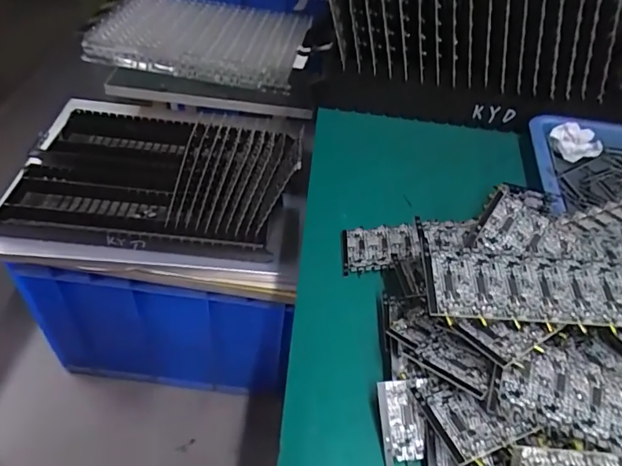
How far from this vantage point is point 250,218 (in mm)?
741

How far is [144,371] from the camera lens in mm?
1008

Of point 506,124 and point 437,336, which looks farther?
point 506,124

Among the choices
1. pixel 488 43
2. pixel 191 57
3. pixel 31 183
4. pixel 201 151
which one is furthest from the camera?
pixel 191 57

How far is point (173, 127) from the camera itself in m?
0.97

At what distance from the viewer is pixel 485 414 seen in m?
0.22

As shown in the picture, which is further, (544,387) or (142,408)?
(142,408)

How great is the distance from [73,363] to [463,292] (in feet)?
3.19

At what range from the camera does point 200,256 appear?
29.08 inches

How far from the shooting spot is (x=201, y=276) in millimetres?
739

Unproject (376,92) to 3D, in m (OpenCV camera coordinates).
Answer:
(0.066, -0.143, 0.489)

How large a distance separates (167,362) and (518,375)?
878 millimetres

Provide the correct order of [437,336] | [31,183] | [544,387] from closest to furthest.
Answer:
[544,387]
[437,336]
[31,183]

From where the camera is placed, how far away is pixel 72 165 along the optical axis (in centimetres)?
81.2

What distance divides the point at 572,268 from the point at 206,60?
0.92 meters

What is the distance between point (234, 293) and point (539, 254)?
56.3 cm

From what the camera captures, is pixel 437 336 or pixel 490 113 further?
pixel 490 113

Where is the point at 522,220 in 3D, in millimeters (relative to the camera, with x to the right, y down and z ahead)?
(112, -6, 256)

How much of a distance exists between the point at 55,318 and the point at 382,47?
755mm

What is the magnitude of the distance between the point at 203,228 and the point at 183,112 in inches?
13.39

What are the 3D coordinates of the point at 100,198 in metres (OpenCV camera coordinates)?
(-0.352, -0.058, 0.806)

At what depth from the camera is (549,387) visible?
0.716 feet

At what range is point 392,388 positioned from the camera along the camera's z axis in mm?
244
